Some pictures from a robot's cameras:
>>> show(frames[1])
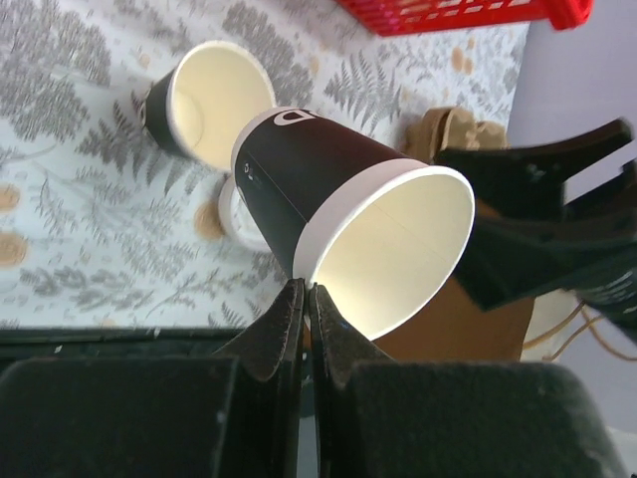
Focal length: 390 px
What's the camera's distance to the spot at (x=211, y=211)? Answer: roughly 40.5 centimeters
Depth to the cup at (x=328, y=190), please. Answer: roughly 14.4 centimeters
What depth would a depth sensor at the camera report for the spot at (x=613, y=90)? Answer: roughly 73.8 centimeters
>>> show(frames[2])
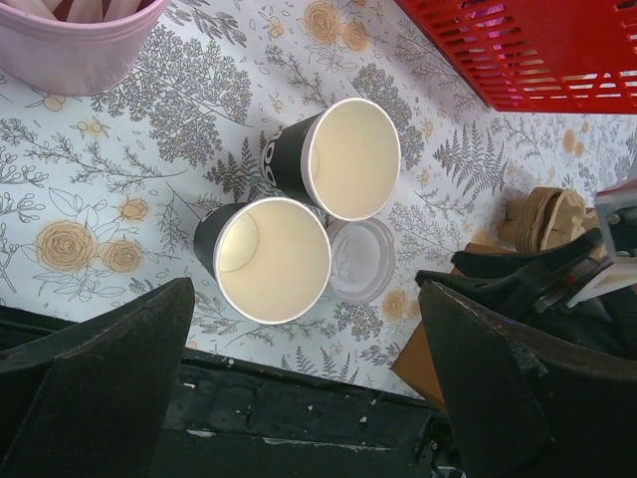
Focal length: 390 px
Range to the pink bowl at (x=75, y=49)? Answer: roughly 17.5 centimeters
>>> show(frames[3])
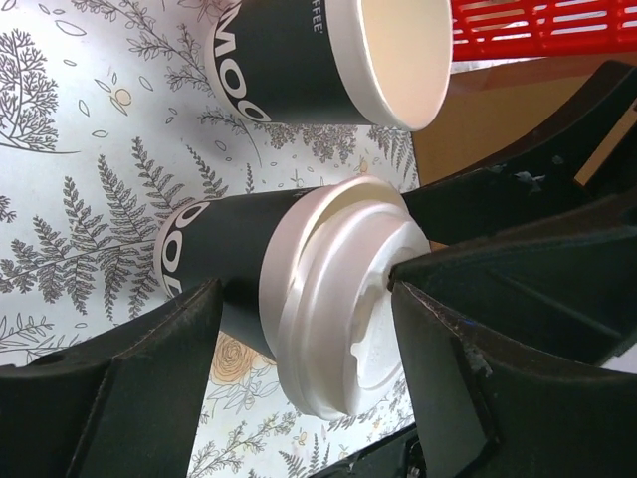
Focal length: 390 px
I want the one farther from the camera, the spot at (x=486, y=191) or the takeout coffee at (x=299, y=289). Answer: the spot at (x=486, y=191)
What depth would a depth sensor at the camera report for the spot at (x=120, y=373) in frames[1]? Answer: roughly 3.2 centimeters
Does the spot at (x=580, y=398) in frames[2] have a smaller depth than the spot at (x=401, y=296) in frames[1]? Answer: yes
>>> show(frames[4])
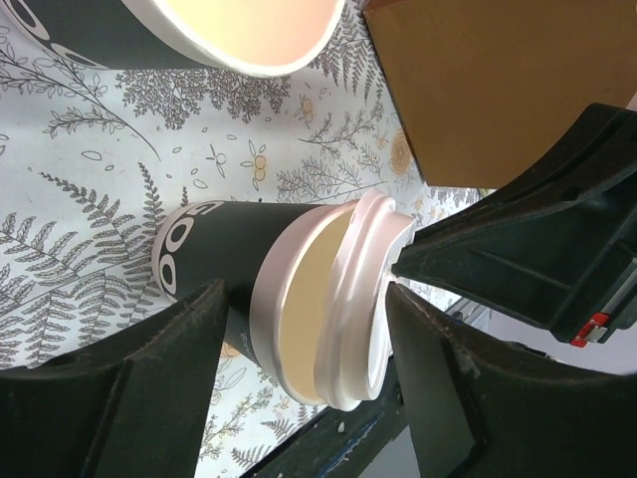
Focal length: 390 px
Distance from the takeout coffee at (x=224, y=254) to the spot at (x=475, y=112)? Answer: roughly 27.1 centimeters
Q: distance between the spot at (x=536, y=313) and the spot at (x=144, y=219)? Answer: roughly 20.1 centimeters
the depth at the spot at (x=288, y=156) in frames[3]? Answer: roughly 27.0 centimeters
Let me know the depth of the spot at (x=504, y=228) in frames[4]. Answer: roughly 17.8 centimeters
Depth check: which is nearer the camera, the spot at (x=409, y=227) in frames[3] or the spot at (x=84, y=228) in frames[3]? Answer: the spot at (x=409, y=227) in frames[3]
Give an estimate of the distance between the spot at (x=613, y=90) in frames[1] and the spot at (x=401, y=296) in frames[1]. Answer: roughly 82.5 centimeters
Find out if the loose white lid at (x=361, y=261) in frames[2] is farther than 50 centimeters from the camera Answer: no
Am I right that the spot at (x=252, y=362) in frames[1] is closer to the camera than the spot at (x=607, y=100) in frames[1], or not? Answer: yes
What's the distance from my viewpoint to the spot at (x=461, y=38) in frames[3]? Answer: roughly 34.0 centimeters
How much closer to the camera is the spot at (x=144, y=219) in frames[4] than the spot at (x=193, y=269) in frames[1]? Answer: 20.0 centimeters
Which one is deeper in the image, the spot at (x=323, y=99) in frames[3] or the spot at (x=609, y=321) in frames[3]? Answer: the spot at (x=323, y=99) in frames[3]
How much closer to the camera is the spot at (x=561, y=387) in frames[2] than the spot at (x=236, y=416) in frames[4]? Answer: 21.0 centimeters
